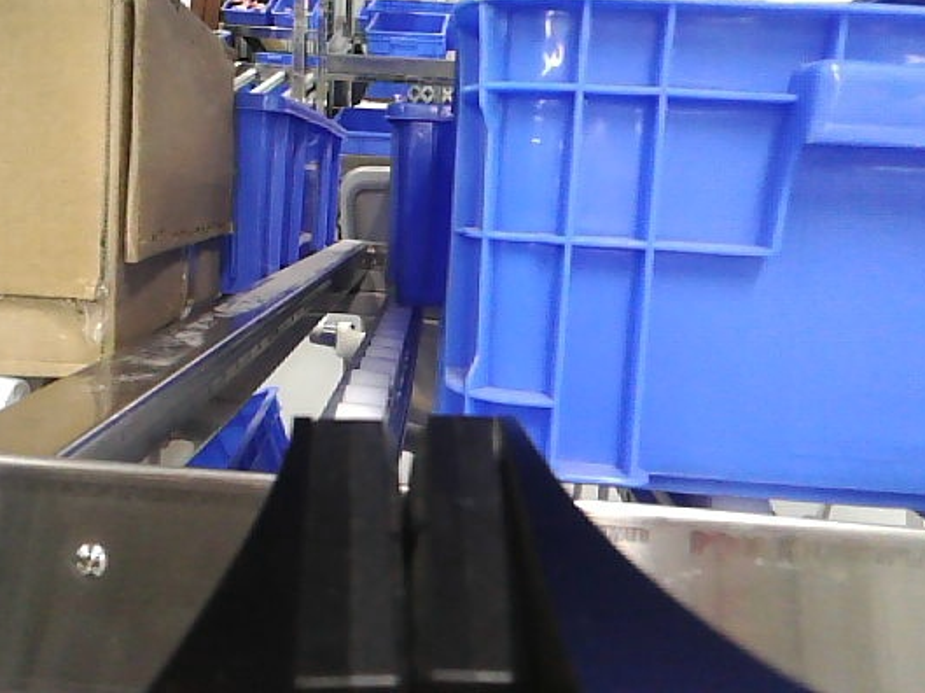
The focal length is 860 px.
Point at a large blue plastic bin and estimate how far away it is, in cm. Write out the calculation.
Pixel: (702, 240)
Opposite edges: (698, 493), (718, 0)
Size in the image = sqrt((718 - 698)**2 + (493 - 0)**2) = 493 px
Actual size ~ 17.6 cm
Distance from the camera = focal length * actual size / size in the image = 860 * 17.6 / 493 = 30.7 cm
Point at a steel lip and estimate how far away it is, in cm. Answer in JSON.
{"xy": [0, 536], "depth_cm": 24.2}
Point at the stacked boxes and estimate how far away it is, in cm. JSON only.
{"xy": [0, 132], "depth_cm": 39.4}
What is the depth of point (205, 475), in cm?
23.4
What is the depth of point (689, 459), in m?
0.318
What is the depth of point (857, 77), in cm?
28.1
